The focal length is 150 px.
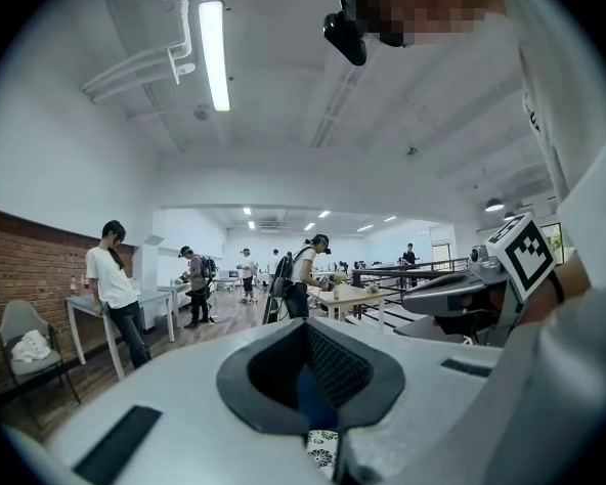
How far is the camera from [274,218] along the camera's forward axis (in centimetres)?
512.0

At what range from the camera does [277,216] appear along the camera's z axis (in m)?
5.08

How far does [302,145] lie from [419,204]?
124.52 inches

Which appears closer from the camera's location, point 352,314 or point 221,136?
point 221,136

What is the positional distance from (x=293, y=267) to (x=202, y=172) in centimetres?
232.3

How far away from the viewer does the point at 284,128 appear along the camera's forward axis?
2352 mm

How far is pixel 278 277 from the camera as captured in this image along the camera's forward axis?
150.9 cm

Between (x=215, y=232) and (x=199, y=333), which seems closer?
(x=199, y=333)

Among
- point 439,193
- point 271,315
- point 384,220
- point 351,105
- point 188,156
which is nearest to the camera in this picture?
point 271,315

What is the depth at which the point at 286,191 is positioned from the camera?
102.25 inches

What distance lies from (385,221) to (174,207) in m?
5.79

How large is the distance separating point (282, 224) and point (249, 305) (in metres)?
2.76

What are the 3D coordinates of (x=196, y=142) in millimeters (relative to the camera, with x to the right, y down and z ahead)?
(-1965, -1845, 2204)

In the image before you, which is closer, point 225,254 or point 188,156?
point 188,156

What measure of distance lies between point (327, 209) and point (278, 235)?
3.06 metres

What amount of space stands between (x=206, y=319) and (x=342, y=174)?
405.1 centimetres

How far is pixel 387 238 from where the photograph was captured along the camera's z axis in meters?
4.90

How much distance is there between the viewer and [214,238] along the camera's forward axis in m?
5.31

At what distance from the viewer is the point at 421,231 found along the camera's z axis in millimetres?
4644

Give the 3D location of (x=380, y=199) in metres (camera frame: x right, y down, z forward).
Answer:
(1.661, -0.935, 3.060)

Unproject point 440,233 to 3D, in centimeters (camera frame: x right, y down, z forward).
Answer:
(477.4, -29.7, 433.1)

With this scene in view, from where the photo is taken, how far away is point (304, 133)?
2.50 metres

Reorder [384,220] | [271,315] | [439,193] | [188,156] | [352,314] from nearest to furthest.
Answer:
[271,315], [188,156], [352,314], [439,193], [384,220]
